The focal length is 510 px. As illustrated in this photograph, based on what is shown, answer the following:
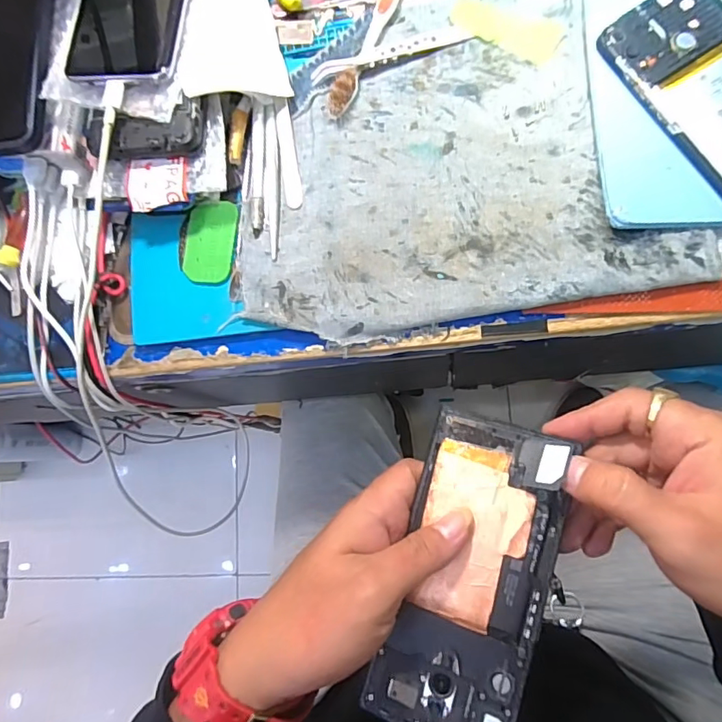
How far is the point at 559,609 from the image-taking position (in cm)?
47.1

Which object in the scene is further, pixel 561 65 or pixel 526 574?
pixel 561 65

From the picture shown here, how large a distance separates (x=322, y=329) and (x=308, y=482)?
0.273 metres

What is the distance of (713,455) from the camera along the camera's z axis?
0.222m

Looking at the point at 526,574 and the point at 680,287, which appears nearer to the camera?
the point at 526,574

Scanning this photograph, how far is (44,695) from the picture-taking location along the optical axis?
4.296 ft

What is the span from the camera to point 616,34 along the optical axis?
1.009ft

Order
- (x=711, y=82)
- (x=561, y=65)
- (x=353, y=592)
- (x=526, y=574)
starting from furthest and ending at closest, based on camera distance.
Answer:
(x=561, y=65)
(x=711, y=82)
(x=526, y=574)
(x=353, y=592)

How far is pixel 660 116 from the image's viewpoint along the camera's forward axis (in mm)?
299

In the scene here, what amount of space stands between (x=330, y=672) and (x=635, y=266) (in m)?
0.271

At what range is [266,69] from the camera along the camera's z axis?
342 mm

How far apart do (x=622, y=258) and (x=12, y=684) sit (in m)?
1.622

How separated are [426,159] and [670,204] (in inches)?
5.84

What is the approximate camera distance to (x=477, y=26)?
0.341 metres

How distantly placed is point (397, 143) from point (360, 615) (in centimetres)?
28.5

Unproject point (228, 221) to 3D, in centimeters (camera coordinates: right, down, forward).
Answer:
(-9.0, -9.5, 35.0)

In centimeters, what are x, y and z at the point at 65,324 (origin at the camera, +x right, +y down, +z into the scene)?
(-20.7, -2.5, 36.3)

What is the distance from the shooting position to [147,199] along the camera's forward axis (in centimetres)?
33.2

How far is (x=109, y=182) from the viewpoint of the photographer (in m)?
0.334

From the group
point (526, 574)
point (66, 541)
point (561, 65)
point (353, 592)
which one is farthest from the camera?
point (66, 541)

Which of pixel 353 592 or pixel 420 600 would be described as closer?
pixel 353 592

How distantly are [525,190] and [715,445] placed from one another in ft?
0.599

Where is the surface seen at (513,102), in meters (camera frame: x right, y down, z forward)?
(0.099, -0.168, 0.332)
